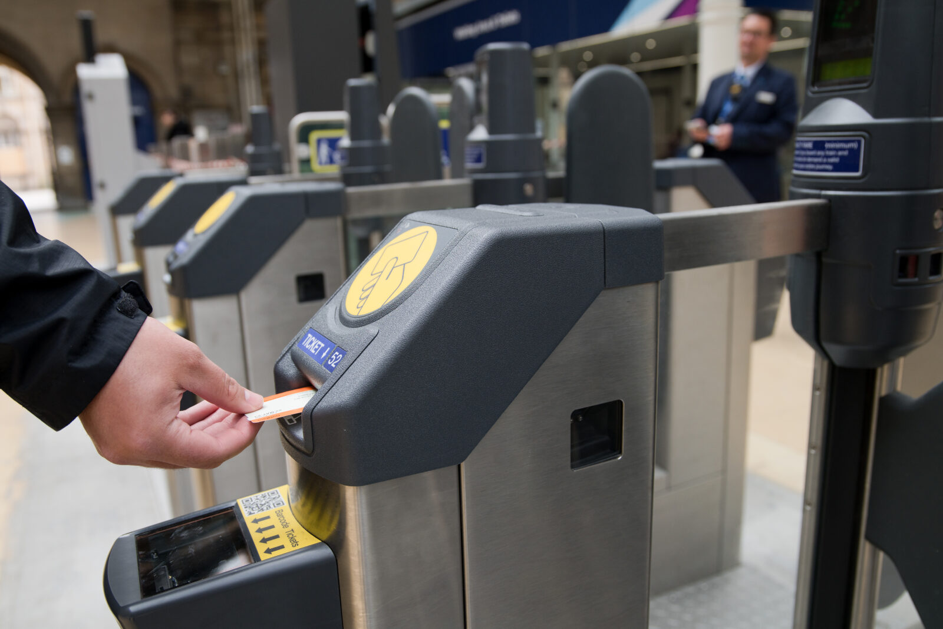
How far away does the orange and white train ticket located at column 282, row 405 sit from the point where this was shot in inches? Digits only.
33.1

